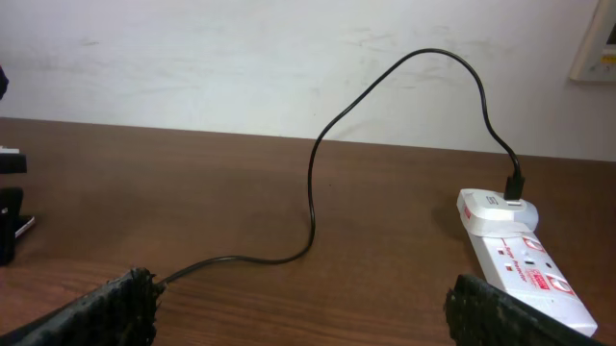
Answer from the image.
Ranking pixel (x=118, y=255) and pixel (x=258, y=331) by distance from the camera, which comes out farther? pixel (x=118, y=255)
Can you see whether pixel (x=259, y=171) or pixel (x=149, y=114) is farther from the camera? pixel (x=149, y=114)
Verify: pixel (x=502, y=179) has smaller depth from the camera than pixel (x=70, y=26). Yes.
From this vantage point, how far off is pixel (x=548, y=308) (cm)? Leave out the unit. 25.9
